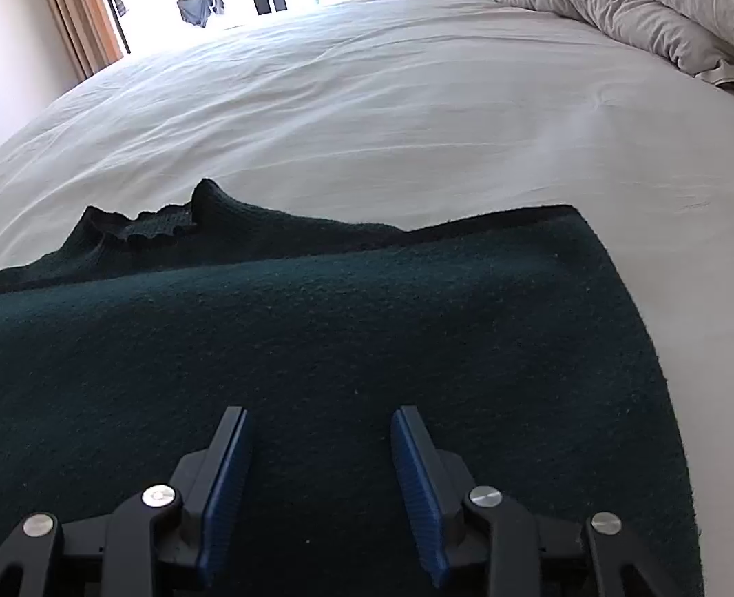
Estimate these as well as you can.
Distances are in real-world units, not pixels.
Question: How far from the point at (249,251) is the point at (364,58)?
Answer: ~401mm

Question: How far from the point at (454,118) is the point at (195,241)?
Answer: ~231mm

Question: How far from the point at (138,252) is the point at (268,371)?
Answer: ~135mm

Question: In this picture, how far from the camera is the point at (454,118)?
Answer: ~325mm

Question: What distance separates the point at (364,58) from the camera?
Answer: ~487mm

Question: The point at (249,251) closer than 100mm to the lens?
Answer: no

Question: Say the depth of the point at (268,371).
Answer: ~148mm

Question: Relative to the camera, is the point at (138,252) farther off than the point at (195,555)?
Answer: yes

